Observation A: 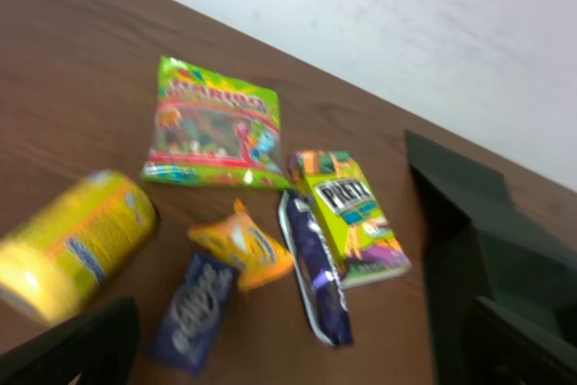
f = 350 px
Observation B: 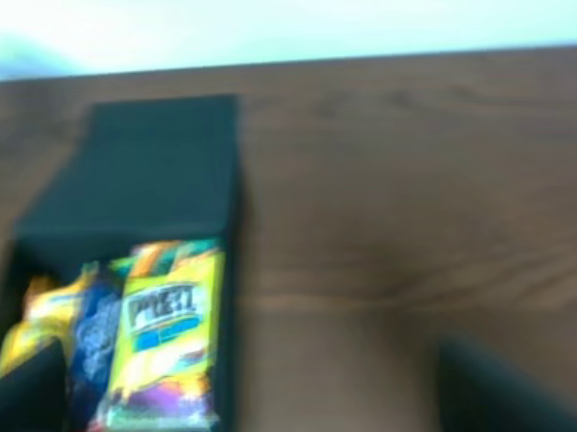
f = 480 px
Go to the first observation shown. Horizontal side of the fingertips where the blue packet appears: left
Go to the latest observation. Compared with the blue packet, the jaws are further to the right in the image.
